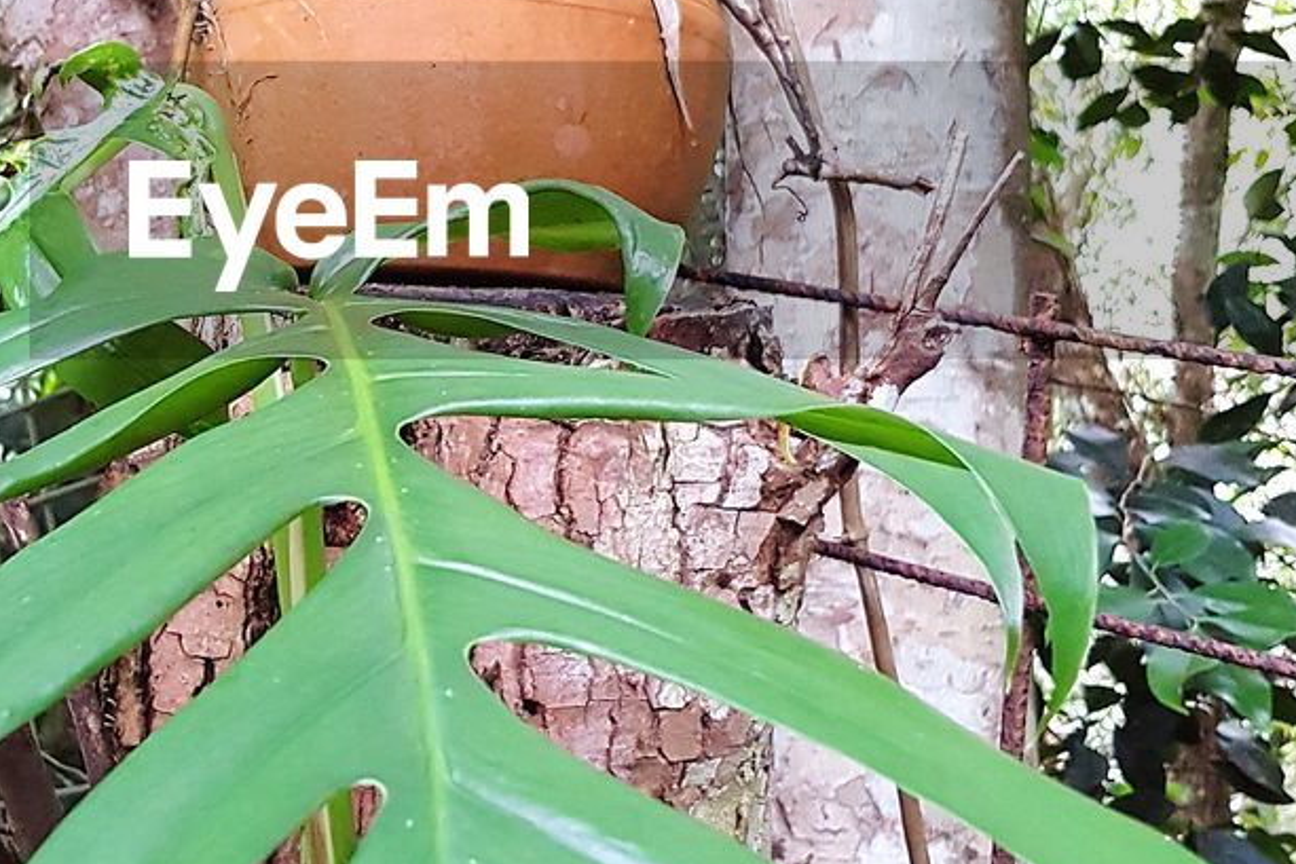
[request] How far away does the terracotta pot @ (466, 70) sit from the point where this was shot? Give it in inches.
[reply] 43.3 in.
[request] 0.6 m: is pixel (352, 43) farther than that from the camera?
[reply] Yep.
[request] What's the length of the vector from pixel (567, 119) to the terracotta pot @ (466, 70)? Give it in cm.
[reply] 5.4 cm.
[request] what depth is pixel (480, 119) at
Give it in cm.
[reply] 110.4 cm.
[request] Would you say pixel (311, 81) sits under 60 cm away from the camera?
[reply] Nope.
